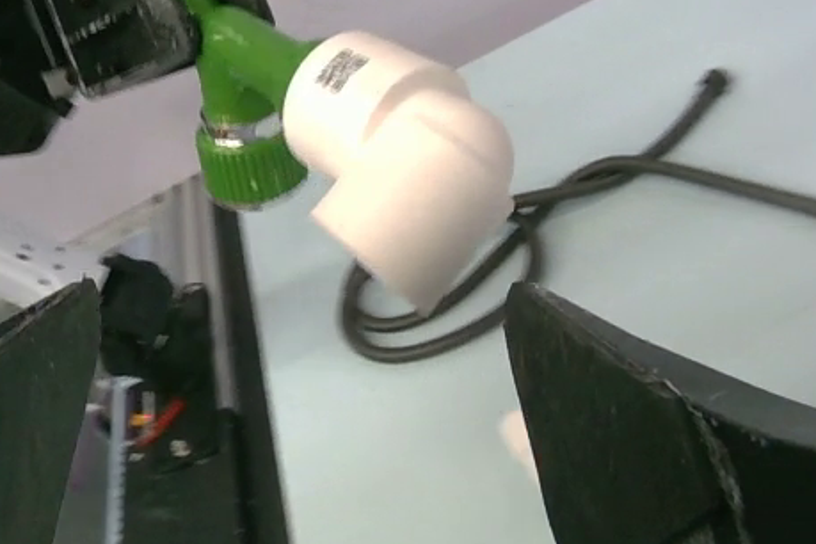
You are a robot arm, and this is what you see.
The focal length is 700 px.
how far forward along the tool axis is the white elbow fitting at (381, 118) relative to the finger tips About 2.9cm, forward only.
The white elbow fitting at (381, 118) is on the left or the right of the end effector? Right, judging by the image.
